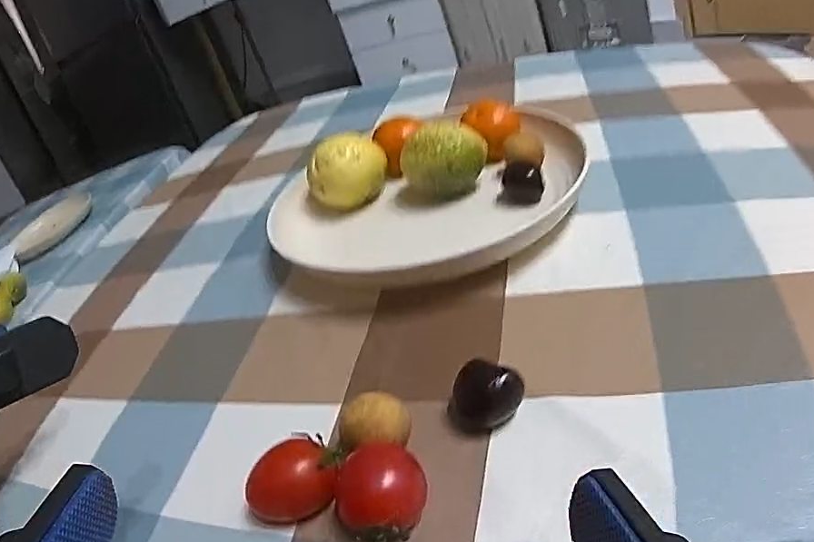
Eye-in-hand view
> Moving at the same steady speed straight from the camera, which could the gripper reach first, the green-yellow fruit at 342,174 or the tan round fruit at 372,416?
The tan round fruit.
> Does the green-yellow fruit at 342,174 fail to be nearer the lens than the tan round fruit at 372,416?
Yes.
